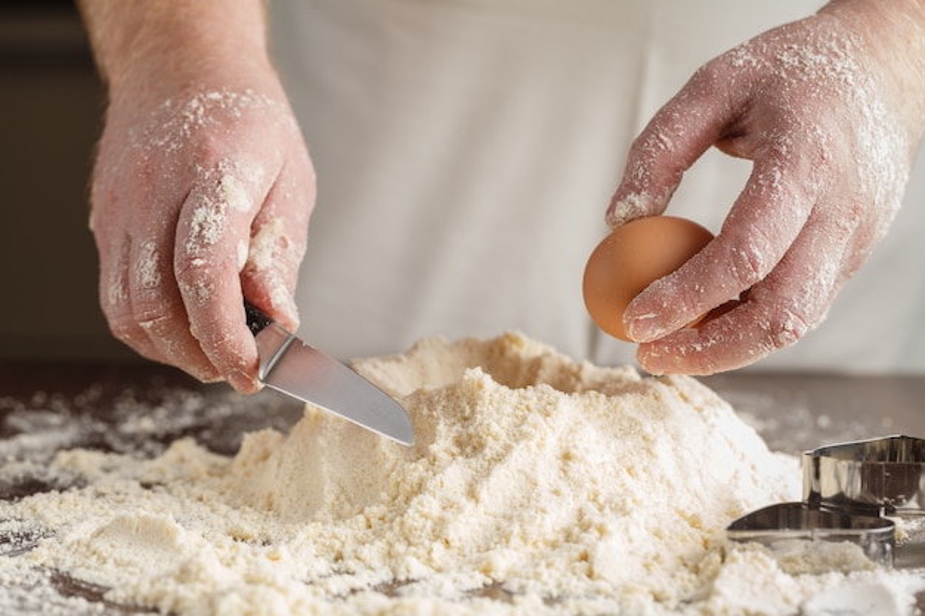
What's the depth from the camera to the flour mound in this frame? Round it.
about 55 cm
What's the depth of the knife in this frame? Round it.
about 57 cm
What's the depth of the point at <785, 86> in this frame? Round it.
about 58 cm
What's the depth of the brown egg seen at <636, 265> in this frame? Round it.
about 56 cm
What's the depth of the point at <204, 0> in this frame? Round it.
about 69 cm
